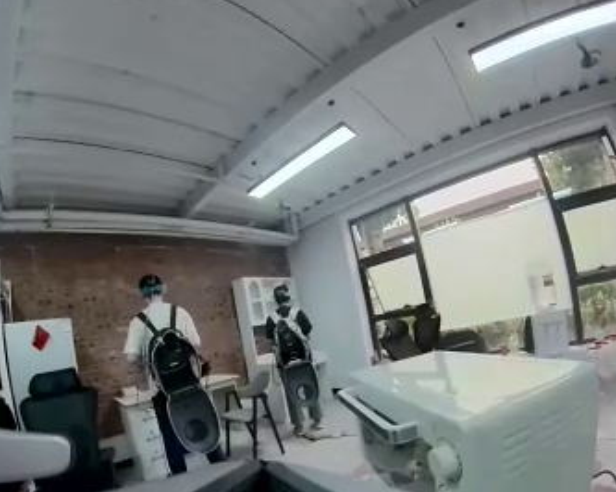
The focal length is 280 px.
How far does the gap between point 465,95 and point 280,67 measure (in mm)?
1794

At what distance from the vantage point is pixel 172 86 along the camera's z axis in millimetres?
1840

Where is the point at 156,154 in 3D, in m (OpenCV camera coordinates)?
(-1.383, -0.926, 2.430)

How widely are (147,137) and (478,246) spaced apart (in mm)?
3668

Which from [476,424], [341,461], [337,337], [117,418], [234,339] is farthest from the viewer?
[337,337]

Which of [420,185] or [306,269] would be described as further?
[306,269]

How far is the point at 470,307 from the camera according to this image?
314.1 centimetres

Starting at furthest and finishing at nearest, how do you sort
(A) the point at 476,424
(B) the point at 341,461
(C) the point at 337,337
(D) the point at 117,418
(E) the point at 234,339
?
(C) the point at 337,337 → (E) the point at 234,339 → (D) the point at 117,418 → (B) the point at 341,461 → (A) the point at 476,424

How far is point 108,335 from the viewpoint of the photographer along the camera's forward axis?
2.369 m

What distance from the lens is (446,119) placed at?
2923mm

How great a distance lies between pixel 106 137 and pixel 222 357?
2760mm

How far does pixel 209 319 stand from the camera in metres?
3.308

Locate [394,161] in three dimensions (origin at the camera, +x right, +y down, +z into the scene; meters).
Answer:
(1.113, -1.099, 3.647)

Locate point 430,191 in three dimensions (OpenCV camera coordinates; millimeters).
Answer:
(1592, -751, 3669)

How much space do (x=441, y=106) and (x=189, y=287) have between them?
344.4 centimetres

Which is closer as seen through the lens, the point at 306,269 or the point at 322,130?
the point at 322,130

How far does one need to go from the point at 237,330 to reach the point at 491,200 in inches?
141.67

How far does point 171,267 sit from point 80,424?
2190mm

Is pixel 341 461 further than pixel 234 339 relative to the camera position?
No

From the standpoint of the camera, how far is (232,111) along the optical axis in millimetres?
2285

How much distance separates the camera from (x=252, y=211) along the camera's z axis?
13.291 ft

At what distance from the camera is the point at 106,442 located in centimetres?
187.1

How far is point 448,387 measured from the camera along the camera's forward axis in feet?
1.153
